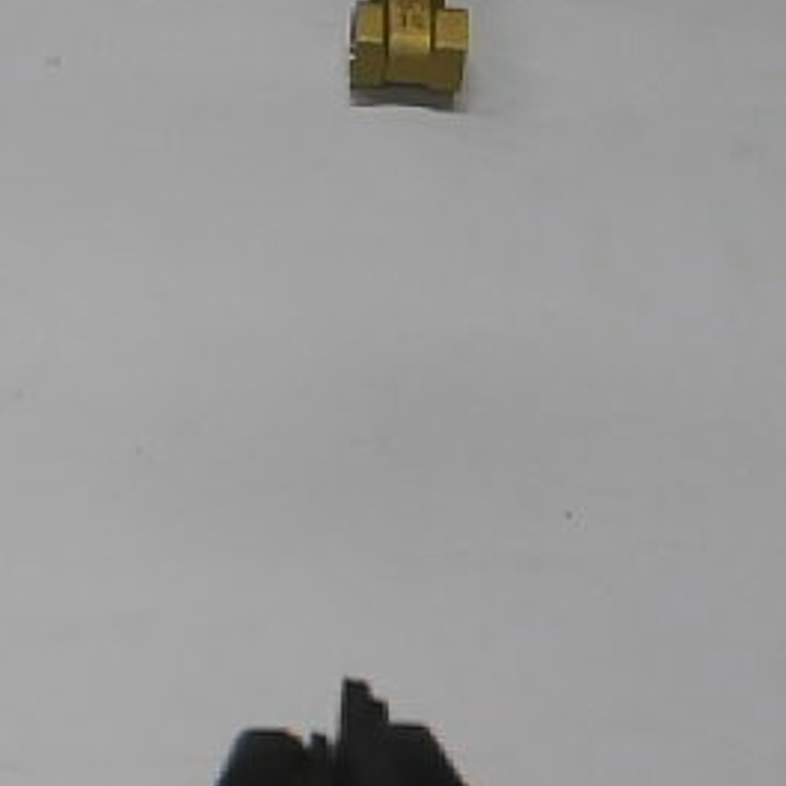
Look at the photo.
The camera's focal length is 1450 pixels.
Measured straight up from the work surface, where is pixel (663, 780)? 0mm
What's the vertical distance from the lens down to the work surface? 309mm
